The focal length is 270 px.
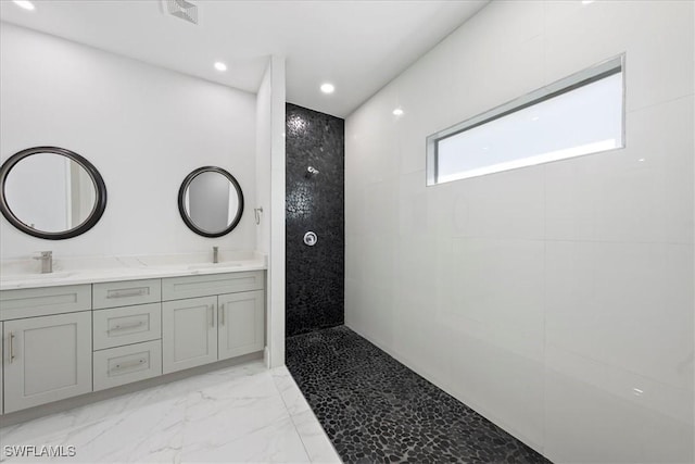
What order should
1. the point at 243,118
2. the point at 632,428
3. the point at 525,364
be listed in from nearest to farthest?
the point at 632,428, the point at 525,364, the point at 243,118

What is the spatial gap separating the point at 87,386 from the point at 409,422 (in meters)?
2.09

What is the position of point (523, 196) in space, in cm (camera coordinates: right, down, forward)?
(98, -20, 148)

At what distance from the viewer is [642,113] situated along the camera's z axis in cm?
109

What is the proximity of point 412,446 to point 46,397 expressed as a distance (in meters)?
2.21

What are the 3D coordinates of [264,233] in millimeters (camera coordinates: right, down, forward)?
(-761, 10, 2455)

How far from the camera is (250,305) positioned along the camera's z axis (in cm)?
236

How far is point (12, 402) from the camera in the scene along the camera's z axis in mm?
1556

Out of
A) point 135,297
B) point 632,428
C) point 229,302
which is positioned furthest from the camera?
point 229,302

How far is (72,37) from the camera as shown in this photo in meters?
2.03

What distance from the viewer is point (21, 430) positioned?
156 cm

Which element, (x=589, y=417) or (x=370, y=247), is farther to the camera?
(x=370, y=247)

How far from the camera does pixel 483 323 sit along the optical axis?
5.58 ft

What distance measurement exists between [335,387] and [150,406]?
123 cm

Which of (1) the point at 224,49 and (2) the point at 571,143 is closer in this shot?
(2) the point at 571,143

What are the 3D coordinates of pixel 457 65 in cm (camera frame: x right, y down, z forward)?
(76, -115, 186)

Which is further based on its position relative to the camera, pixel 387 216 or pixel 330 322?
pixel 330 322

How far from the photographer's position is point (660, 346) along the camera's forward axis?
1044 mm

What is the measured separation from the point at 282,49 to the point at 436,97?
1271 mm

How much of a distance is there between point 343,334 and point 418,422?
58.6 inches

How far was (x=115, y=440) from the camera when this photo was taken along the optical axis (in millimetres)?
1483

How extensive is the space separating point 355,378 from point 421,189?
5.26 ft

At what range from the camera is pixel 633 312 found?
1112mm
